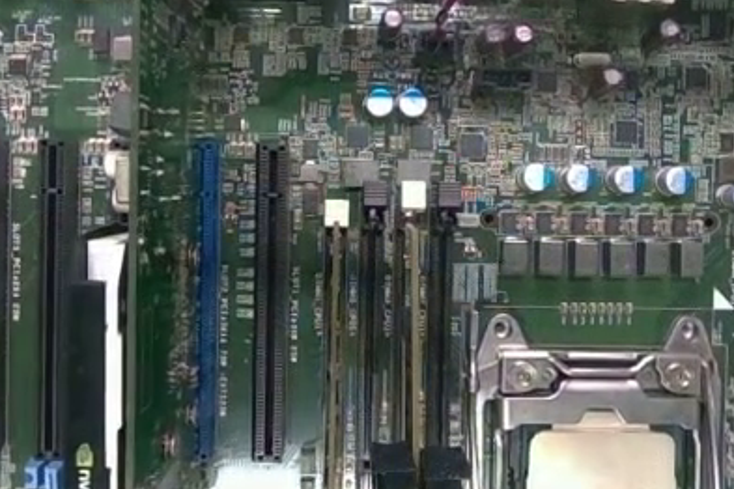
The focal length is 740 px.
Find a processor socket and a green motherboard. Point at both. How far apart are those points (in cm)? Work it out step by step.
Processor socket: at (594, 463), depth ≈ 21.2 cm
Green motherboard: at (654, 109), depth ≈ 22.0 cm
Difference across the image ≈ 10.5 cm
Depth difference = 22.0 − 21.2 = 0.8 cm
Distance = √(difference across the image² + depth difference²) = √(10.5² + 0.8²) = 10.5 cm
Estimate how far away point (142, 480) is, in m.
0.151
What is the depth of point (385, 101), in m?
0.210
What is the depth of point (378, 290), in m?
0.215
